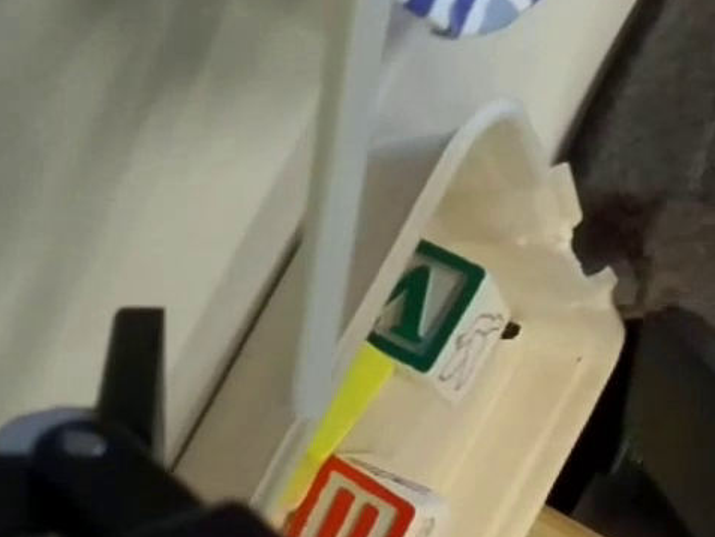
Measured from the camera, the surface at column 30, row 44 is 16.0 centimeters away.
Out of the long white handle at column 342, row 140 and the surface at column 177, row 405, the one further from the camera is the surface at column 177, row 405.
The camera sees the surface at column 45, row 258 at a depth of 18.3 centimeters.
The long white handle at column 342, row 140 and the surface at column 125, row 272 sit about 7.5 centimeters from each other.
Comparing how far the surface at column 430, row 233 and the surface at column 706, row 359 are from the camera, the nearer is the surface at column 706, row 359.
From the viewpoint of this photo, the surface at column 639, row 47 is 38.4 centimeters away.
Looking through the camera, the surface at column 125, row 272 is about 20.4 centimeters away.
